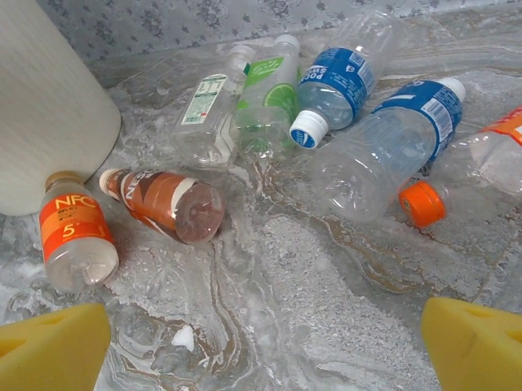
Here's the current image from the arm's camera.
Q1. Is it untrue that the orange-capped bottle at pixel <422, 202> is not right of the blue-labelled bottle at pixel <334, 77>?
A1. yes

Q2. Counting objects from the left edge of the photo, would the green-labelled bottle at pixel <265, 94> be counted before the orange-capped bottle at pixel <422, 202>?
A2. yes

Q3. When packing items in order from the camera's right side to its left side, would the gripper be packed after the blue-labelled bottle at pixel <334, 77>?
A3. yes

